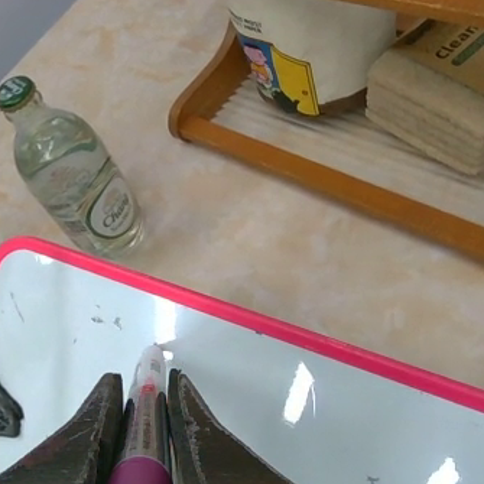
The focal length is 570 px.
> Tell me the width of the small bottle near (65, 166) in the real world. Roughly is fine.
Somewhere near 62 mm.
> From the whiteboard near (354, 424), how far is the small bottle near (65, 166)? Roughly is fine.
They're about 284 mm apart.
> Depth-wise, which is further back, the small bottle near (65, 166) or the whiteboard near (354, 424)?
The small bottle lies farther out.
